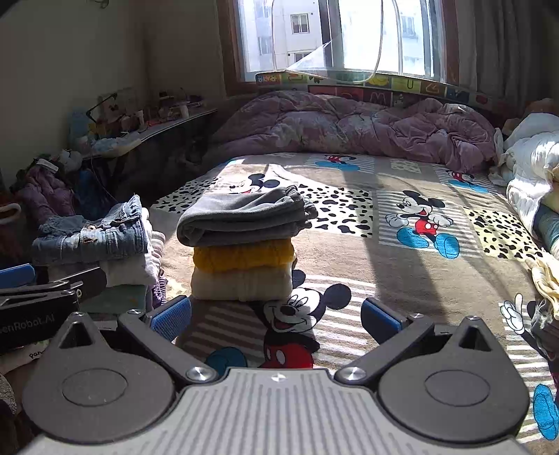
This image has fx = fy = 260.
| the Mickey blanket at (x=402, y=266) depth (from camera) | 53 cm |
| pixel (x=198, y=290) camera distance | 48 cm |
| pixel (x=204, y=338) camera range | 42 cm |
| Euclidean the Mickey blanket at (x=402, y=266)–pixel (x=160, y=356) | 57 cm |
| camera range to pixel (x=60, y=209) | 76 cm |
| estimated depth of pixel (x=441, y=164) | 106 cm |
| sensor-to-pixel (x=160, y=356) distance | 6 cm |
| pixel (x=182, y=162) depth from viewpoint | 158 cm |
